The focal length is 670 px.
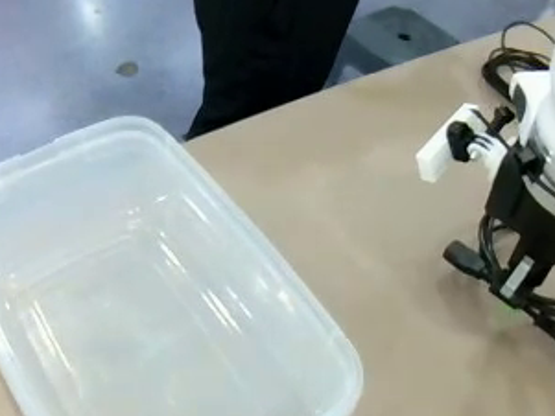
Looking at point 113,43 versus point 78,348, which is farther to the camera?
point 113,43

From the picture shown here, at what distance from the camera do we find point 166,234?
0.618m

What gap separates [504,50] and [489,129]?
0.451 metres

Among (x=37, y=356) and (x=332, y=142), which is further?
(x=332, y=142)

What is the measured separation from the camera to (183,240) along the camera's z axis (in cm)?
59.6

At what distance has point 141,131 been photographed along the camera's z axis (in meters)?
0.572

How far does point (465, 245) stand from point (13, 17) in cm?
228.4

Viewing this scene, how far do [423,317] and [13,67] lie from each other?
6.563ft

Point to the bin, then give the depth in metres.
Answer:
(144, 324), 0.568 metres

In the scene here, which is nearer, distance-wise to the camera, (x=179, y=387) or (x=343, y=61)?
(x=179, y=387)

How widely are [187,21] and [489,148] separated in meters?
2.112

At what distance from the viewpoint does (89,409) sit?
1.679 ft

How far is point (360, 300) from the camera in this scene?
61.5 centimetres

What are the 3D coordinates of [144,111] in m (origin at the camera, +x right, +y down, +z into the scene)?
(-0.415, -0.312, 2.085)

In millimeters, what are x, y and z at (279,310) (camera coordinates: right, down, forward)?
(2, 76, 495)

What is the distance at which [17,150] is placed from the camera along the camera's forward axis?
6.352 feet

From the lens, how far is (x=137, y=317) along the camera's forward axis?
572 millimetres

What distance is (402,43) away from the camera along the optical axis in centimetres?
174.6
